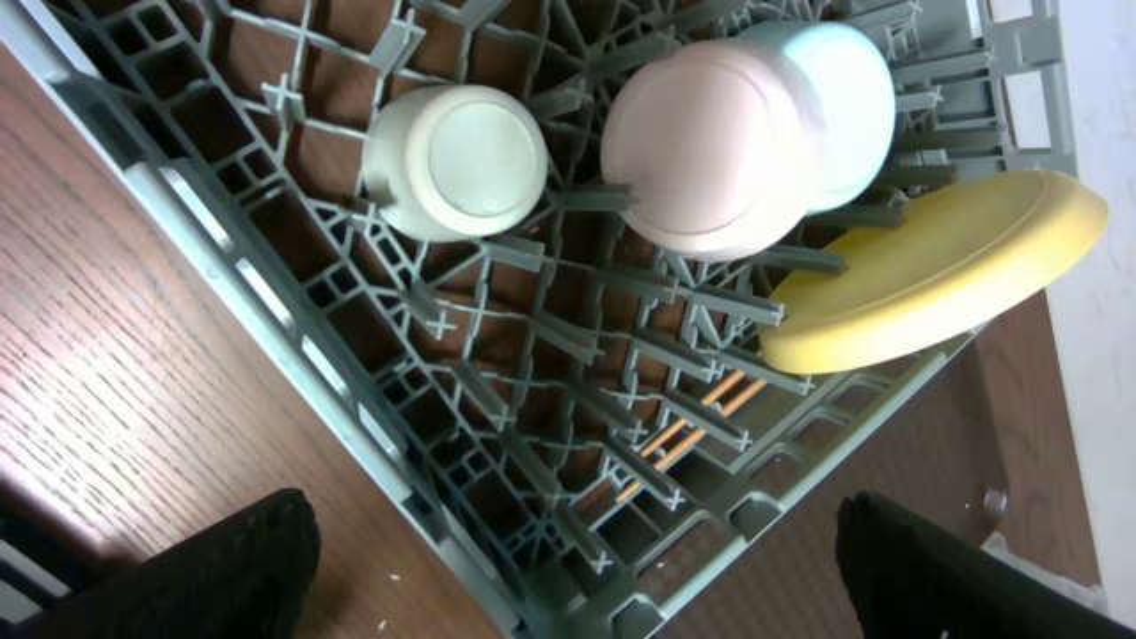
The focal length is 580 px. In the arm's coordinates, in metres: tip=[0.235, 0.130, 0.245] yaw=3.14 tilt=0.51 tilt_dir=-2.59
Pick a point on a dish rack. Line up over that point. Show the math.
Dish rack: pixel (522, 364)
Spot straight below the gripper: (375, 301)
Gap right in the image ~ 0.086 m
Gap up in the image ~ -0.046 m
Image right, in the arm's axes = (cos(yaw), sin(yaw)) = (cos(3.14), sin(3.14)) = (-1.000, 0.002)
Image up, in the arm's axes = (-sin(yaw), cos(yaw)) = (-0.002, -1.000)
Move = gap right * image right + gap up * image up = 0.086 * (-1.000, 0.002) + (-0.046) * (-0.002, -1.000) = (-0.086, 0.046) m
Target = tip + move = (0.235, 0.130) + (-0.086, 0.046) = (0.149, 0.176) m
Length of the move = sqrt((-0.086)**2 + 0.046**2) = 0.098 m
Lined up already (within 0.02 m)? 0.098 >= 0.02, so no
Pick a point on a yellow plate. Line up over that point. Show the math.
Yellow plate: pixel (996, 233)
Spot straight below the gripper: (375, 301)
Gap right in the image ~ 0.261 m
Gap up in the image ~ 0.042 m
Image right, in the arm's axes = (cos(yaw), sin(yaw)) = (cos(3.14), sin(3.14)) = (-1.000, 0.002)
Image up, in the arm's axes = (-sin(yaw), cos(yaw)) = (-0.002, -1.000)
Move = gap right * image right + gap up * image up = 0.261 * (-1.000, 0.002) + 0.042 * (-0.002, -1.000) = (-0.261, -0.041) m
Target = tip + move = (0.235, 0.130) + (-0.261, -0.041) = (-0.026, 0.089) m
Length of the move = sqrt((-0.261)**2 + (-0.041)**2) = 0.264 m
Lined up already (within 0.02 m)? 0.264 >= 0.02, so no
